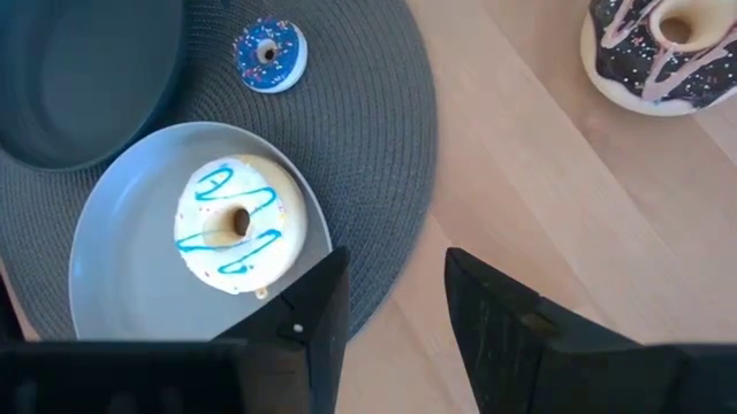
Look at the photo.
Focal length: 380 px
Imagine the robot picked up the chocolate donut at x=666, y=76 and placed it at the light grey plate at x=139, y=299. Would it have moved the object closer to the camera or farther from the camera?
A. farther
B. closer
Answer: A
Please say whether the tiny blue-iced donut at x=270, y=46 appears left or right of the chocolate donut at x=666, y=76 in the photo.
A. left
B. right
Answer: A
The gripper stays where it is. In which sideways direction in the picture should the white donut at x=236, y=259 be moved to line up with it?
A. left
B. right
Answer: B
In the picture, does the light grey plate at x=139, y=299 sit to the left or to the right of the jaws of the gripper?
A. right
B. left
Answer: B
